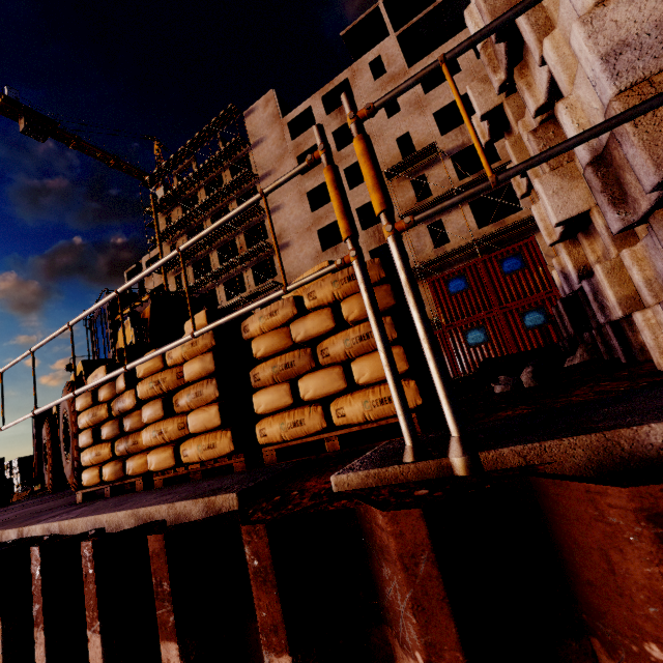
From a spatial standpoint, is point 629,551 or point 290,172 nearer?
point 629,551

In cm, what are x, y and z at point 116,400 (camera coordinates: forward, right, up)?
(335, -217, -70)

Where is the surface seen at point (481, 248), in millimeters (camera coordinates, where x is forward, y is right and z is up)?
(22828, 10308, 5743)

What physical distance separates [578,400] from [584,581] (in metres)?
1.27

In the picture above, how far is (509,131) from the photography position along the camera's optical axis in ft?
11.7

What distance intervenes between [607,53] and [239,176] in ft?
119

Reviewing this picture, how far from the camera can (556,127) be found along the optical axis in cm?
242

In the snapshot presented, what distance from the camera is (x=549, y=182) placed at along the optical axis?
2408mm

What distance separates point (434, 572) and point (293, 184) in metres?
34.1

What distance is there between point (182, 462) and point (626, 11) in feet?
11.8

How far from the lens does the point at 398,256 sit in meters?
1.16

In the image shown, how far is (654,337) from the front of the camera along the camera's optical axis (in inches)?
77.6

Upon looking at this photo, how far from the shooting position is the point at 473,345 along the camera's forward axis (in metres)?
15.4

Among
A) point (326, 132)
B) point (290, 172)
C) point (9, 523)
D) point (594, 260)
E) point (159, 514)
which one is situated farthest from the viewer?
point (326, 132)

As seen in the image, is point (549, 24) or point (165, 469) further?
point (165, 469)

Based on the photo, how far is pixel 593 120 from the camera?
160 cm

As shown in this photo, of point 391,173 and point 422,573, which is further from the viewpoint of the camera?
point 391,173

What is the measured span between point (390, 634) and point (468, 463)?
0.53 m

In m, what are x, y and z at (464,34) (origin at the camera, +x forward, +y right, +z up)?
(24.73, 9.93, 22.14)

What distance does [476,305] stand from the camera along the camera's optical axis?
50.9 ft

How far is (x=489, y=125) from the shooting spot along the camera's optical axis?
345cm

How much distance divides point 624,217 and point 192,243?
2.17m

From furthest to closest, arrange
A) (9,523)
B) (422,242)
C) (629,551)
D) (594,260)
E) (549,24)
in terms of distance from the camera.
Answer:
(422,242) → (9,523) → (594,260) → (549,24) → (629,551)
